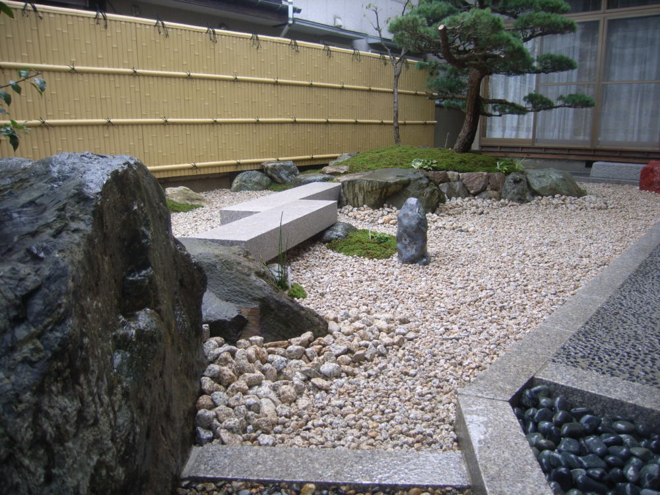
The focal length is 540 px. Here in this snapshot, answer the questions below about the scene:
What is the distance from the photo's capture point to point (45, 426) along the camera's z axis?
118 centimetres

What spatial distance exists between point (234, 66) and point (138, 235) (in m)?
7.28

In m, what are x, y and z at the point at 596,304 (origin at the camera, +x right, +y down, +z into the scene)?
(1.70, 0.36, 3.45)

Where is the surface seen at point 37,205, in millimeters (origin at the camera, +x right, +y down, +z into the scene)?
(-827, -118, 1536)

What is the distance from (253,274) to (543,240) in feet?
12.6

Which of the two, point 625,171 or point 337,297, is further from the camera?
point 625,171

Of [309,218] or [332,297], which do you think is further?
[309,218]

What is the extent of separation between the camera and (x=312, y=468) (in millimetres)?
1856

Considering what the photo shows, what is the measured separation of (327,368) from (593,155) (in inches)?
417

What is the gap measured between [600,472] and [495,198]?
21.5ft

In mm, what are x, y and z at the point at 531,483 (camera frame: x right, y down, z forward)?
(621, 727, 1674)

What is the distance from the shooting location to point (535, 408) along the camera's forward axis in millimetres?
2264

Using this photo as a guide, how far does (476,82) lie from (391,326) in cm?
691

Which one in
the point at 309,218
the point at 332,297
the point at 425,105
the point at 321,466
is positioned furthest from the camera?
the point at 425,105

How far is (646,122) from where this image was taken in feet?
35.9

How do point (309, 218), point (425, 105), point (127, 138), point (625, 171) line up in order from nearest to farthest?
point (309, 218) → point (127, 138) → point (625, 171) → point (425, 105)

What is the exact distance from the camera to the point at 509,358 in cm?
262

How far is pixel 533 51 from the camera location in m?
11.9

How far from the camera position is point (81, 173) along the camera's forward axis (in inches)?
64.9

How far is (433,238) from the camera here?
20.1ft

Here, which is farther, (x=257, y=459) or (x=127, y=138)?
(x=127, y=138)

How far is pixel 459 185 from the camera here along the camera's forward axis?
319 inches

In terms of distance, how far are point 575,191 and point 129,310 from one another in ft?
26.5
